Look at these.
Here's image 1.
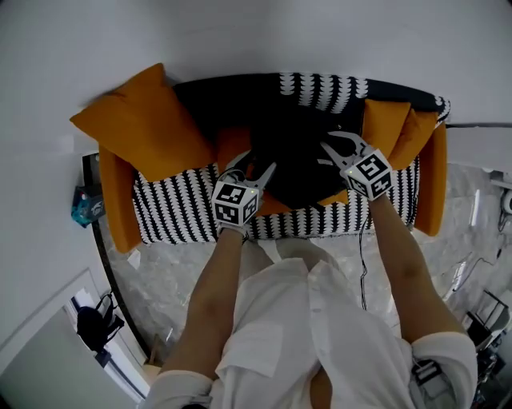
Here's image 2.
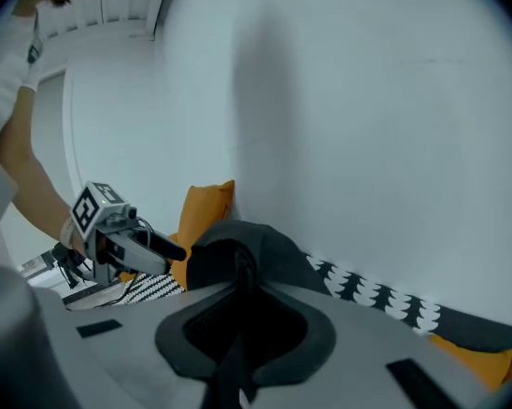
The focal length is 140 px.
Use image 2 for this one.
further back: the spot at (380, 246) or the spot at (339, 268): The spot at (339, 268)
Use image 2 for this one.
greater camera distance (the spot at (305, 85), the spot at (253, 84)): The spot at (253, 84)
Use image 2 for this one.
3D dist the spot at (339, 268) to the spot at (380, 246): 0.102 m
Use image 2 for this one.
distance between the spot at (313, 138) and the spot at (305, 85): 0.106 m
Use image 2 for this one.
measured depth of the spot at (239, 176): 0.458 m
